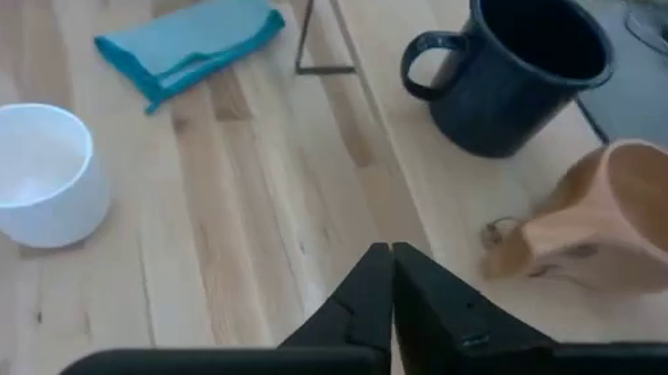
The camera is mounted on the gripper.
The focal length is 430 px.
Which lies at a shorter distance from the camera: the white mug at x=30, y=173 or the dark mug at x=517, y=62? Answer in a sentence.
Comparing how far the white mug at x=30, y=173 and the dark mug at x=517, y=62 are from the camera, the nearer is the dark mug.
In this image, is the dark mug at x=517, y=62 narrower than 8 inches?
Yes
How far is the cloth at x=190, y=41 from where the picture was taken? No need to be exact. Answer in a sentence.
Seen from the camera, the cloth at x=190, y=41 lies at a depth of 0.48 meters.
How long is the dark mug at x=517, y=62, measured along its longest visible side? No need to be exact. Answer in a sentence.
End to end, the dark mug at x=517, y=62 spans about 0.13 meters.
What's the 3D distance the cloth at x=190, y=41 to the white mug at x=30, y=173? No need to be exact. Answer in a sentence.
The segment joining the cloth at x=190, y=41 and the white mug at x=30, y=173 has a length of 0.22 meters.
